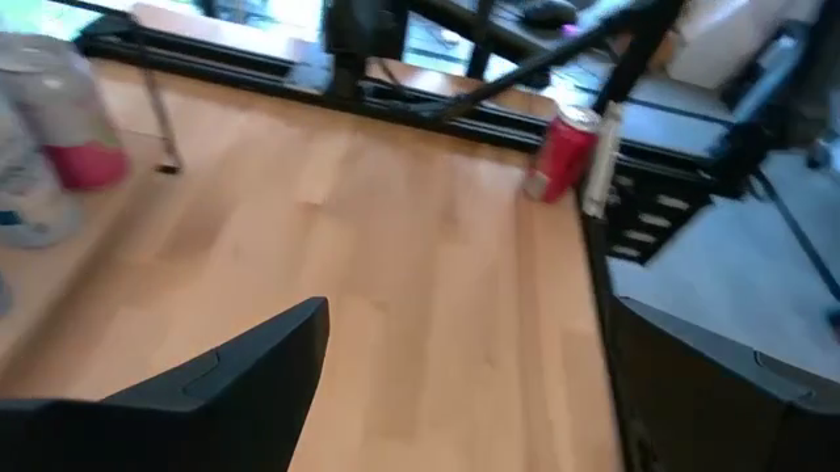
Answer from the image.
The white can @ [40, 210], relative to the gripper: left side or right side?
Left.
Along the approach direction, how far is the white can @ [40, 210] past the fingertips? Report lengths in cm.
22.3 cm.
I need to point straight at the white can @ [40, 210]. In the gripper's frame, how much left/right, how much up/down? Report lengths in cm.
31.4 cm left; 3.5 cm down.
